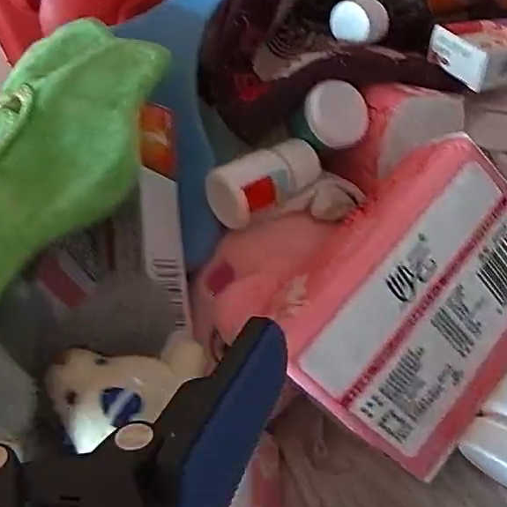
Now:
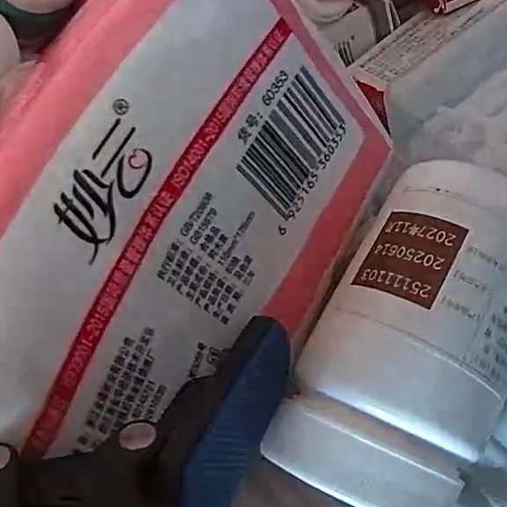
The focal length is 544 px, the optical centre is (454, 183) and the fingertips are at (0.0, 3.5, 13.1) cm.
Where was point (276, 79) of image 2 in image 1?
[500, 229]
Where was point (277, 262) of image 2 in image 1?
[495, 328]
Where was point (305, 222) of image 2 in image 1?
out of view
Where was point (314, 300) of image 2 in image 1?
out of view
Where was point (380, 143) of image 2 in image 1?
out of view
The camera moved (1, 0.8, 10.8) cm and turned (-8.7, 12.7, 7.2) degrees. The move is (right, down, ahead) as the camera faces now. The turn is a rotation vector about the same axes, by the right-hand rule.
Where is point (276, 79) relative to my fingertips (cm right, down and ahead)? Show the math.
Same point in image 1: (500, 229)
Lens distortion: too large to triangulate
Estimated depth ≈ 11.6 cm
Right of the camera ≈ -4.0 cm
Down from the camera ≈ -2.3 cm
From the fingertips = (right, down, depth) − fingertips = (-4.0, -2.3, 11.6) − (0.0, 3.5, 13.1) = (-4.0, -5.8, -1.5) cm
Would closing now pinch that exact spot? no
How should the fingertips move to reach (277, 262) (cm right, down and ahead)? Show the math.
Same point in image 1: (495, 328)
Lens distortion: too large to triangulate
Estimated depth ≈ 11.9 cm
Right of the camera ≈ -4.1 cm
Down from the camera ≈ 1.8 cm
From the fingertips = (right, down, depth) − fingertips = (-4.1, 1.8, 11.9) − (0.0, 3.5, 13.1) = (-4.1, -1.7, -1.2) cm
Would closing now pinch that exact spot? no
